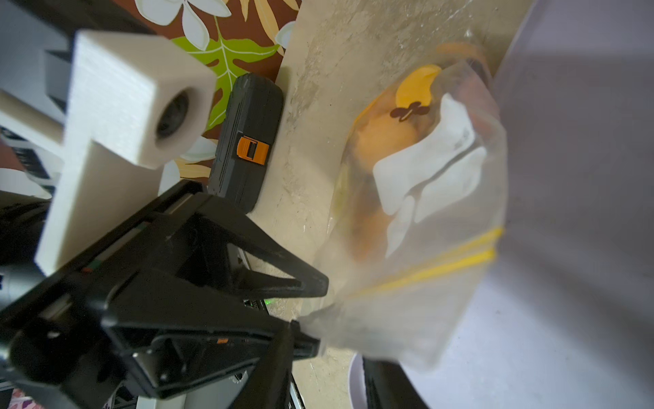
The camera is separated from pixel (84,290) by 3 in.
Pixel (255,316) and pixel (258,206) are 14 in apart.
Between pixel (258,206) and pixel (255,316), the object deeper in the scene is pixel (258,206).
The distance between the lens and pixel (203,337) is 4 in.
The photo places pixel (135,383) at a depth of 4 in.
